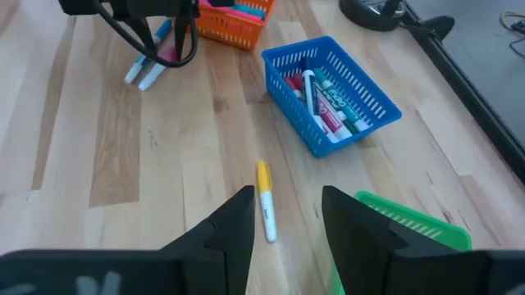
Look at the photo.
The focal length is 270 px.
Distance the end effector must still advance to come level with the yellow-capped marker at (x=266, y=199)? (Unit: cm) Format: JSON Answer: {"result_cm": 14.8}
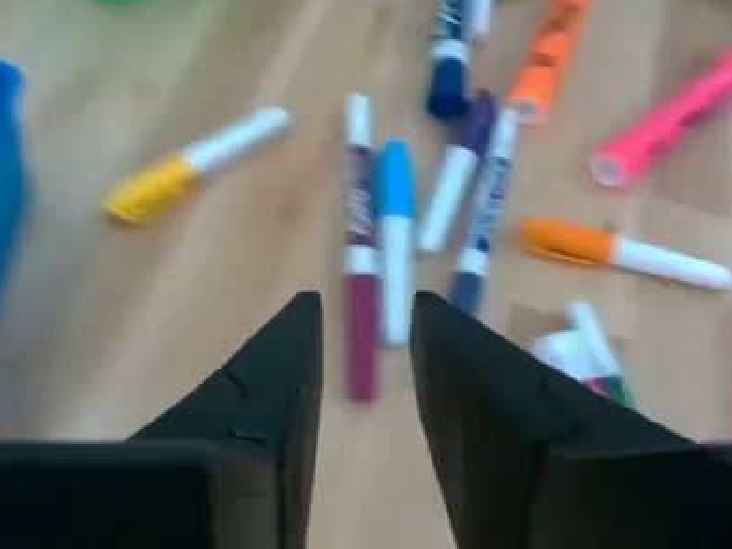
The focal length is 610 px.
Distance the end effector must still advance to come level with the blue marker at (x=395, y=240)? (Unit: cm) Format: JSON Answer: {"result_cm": 12.5}
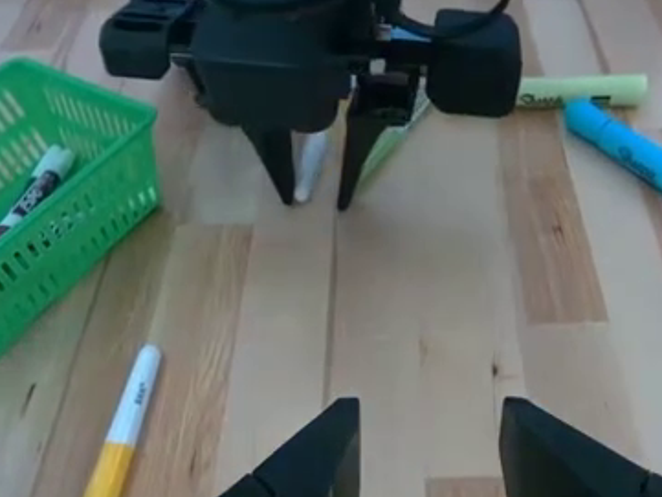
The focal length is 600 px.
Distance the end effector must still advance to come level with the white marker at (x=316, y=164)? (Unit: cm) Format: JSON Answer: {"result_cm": 26.5}
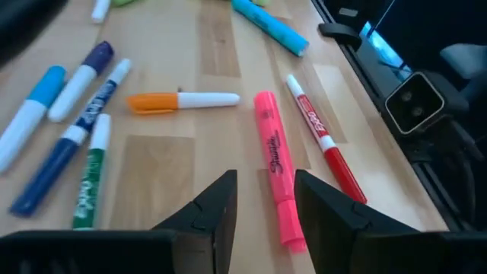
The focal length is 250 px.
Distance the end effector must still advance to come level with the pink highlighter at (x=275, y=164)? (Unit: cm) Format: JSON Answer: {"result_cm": 5.4}
